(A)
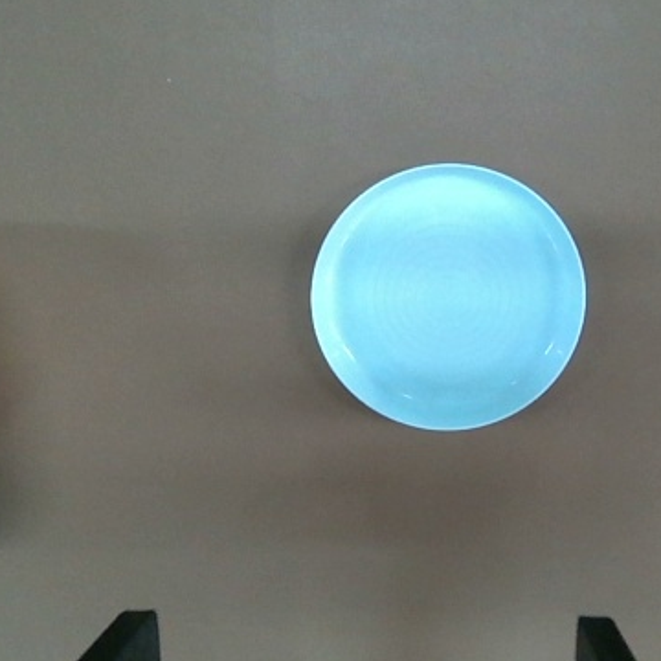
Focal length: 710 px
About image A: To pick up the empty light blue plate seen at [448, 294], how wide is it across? 7.3 inches
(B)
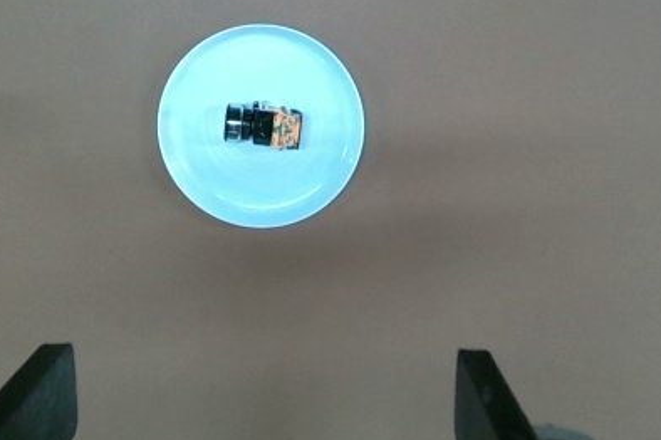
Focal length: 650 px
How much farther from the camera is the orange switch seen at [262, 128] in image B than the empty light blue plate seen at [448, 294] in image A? 3.2 inches
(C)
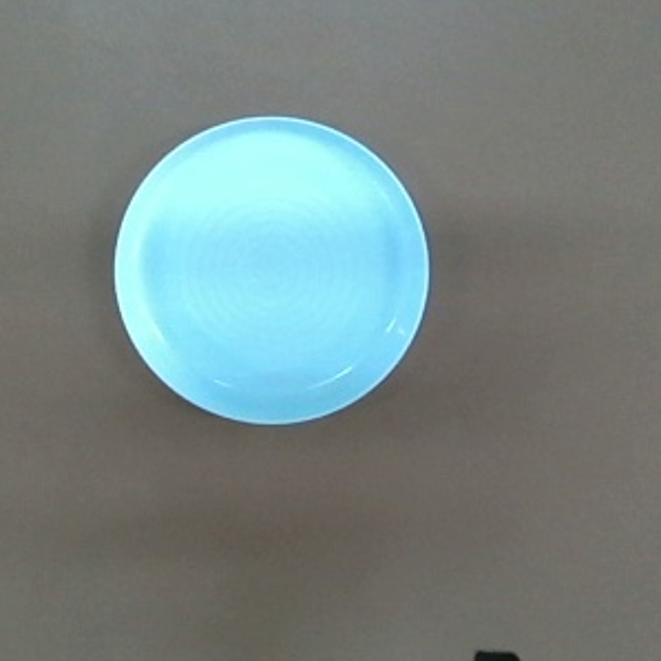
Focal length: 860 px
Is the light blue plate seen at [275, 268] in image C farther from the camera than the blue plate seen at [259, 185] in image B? no
